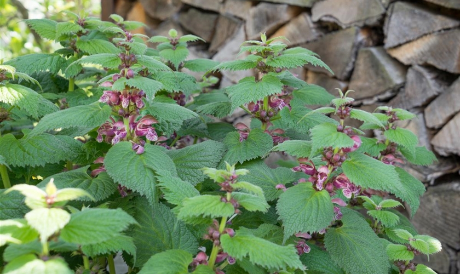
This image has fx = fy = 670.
Q1. Checking: how far is the split log seen at <420, 87> from my camera right now? (in inches)
A1. 50.7

Q2. Need depth of pixel <246, 164> from the camera. (in inches)
A2. 31.4

Q3. Tell me the distance from the viewpoint to pixel <339, 33>. (in inches)
A3. 54.7

